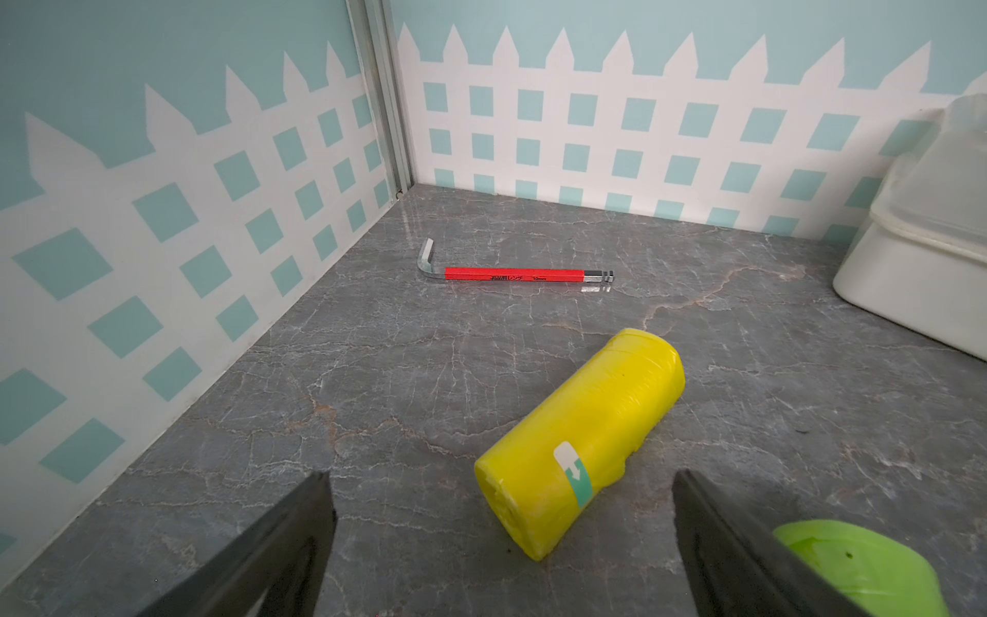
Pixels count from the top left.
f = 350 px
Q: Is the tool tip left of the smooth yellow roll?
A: yes
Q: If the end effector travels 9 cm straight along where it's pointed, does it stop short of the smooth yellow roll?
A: no
